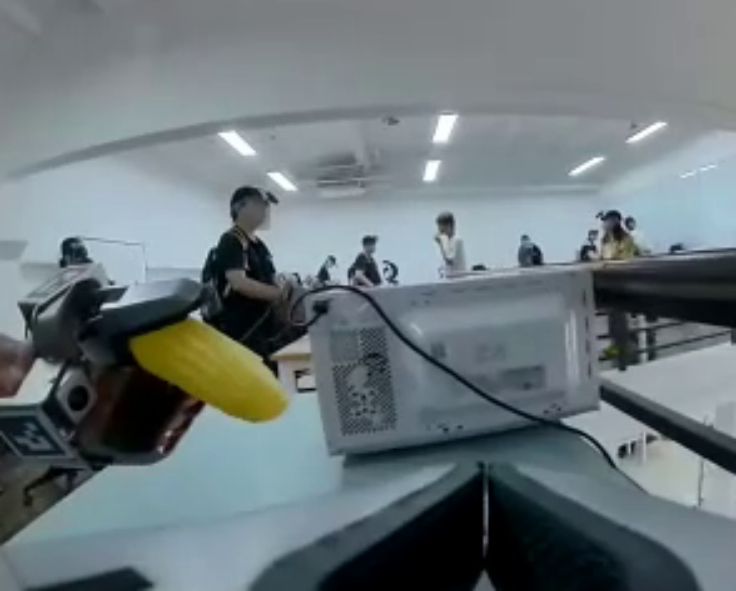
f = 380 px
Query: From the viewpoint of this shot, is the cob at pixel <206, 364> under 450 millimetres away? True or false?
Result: true
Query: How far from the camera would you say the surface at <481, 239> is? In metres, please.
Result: The depth is 4.579 metres.
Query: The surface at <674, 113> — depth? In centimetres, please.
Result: 204.3 centimetres from the camera.
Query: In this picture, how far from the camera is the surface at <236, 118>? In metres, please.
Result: It's roughly 2.216 metres from the lens.
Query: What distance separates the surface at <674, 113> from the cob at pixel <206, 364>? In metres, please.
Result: roughly 3.306 metres
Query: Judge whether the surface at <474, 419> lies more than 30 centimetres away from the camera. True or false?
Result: true
